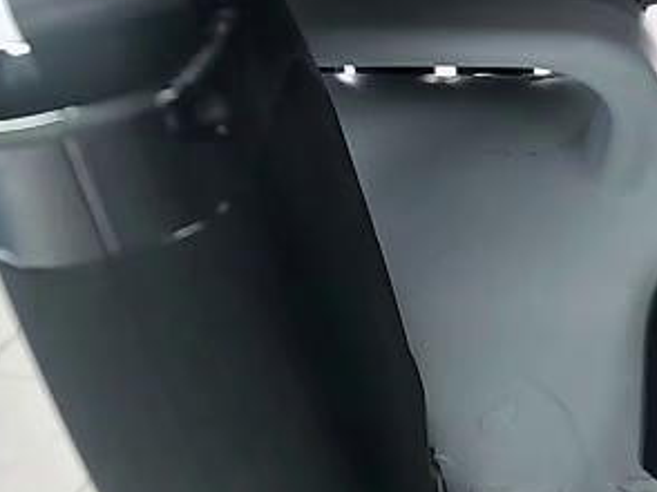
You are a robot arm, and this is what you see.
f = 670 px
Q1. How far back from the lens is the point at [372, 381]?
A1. Maybe 2.8 inches.

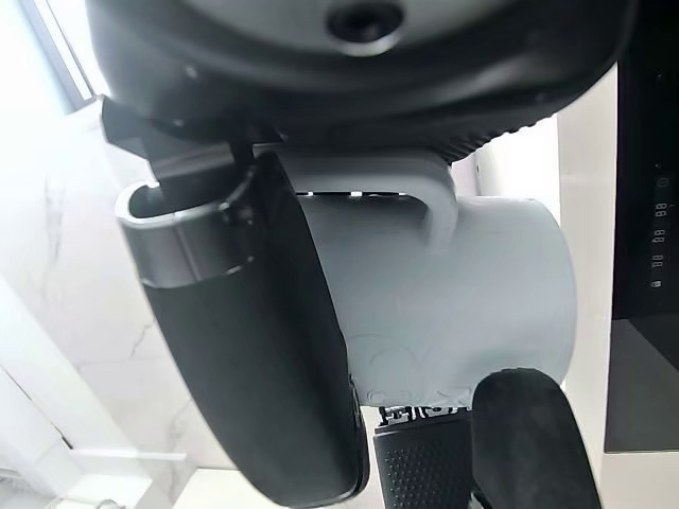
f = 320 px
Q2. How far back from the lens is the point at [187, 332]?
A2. Maybe 2.3 inches.

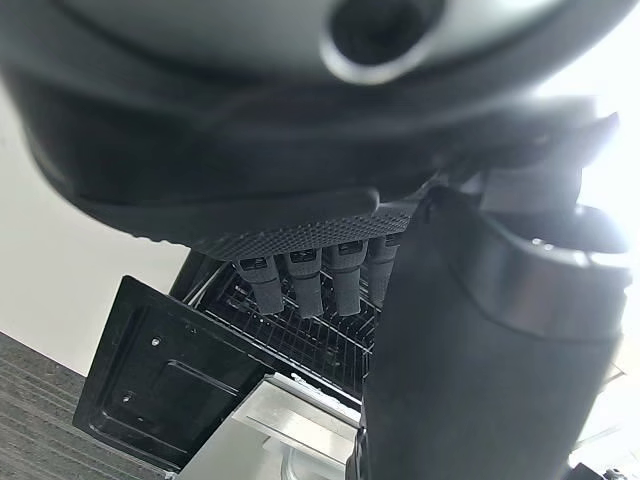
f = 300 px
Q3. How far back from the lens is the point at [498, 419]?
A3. Maybe 2.6 inches.

